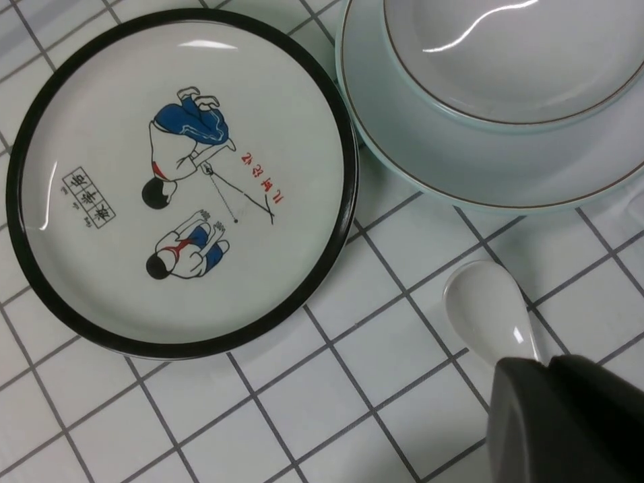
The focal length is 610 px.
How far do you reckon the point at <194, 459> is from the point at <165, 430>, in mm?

21 mm.

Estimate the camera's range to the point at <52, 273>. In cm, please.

31.5 cm.

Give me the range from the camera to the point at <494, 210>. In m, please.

0.296 m.

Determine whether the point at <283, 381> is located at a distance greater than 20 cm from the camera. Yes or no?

Yes.

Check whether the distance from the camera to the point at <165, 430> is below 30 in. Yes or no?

Yes.

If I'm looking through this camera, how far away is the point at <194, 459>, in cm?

30.8 cm.

